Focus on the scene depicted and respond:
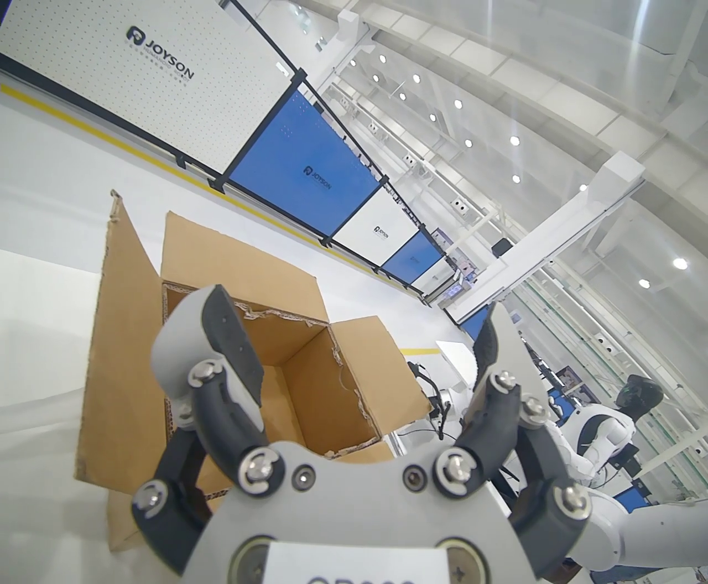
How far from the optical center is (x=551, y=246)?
19.857 feet

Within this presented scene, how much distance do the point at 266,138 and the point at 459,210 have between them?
6.792 meters

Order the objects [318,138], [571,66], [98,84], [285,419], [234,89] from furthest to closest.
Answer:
1. [571,66]
2. [318,138]
3. [234,89]
4. [98,84]
5. [285,419]

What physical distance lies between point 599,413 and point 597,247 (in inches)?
344.55

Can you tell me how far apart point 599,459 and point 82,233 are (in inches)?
107.69

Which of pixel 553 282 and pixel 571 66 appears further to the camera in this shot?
pixel 553 282

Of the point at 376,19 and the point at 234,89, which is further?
the point at 376,19

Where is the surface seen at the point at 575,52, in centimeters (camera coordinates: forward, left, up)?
(527.8, -483.8, 541.5)

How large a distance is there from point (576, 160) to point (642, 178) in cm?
178.8

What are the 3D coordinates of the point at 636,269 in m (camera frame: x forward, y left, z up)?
(7.229, -8.115, 0.692)

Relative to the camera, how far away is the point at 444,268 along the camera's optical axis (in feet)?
20.220

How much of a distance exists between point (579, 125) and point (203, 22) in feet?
25.374

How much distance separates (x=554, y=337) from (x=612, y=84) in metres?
6.681

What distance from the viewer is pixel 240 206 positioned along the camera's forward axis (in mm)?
2406

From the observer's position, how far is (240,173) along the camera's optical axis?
231.2cm

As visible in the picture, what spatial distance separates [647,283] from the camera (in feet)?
23.044

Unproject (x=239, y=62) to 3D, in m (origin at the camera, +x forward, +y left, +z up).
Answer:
(1.714, 0.834, 1.575)

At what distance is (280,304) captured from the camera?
450 mm

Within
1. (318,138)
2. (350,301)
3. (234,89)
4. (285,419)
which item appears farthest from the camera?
(350,301)

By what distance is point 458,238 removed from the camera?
772.6 centimetres

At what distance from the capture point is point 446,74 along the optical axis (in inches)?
299.89

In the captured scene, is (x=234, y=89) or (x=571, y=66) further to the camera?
(x=571, y=66)

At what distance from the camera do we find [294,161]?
246.4 centimetres
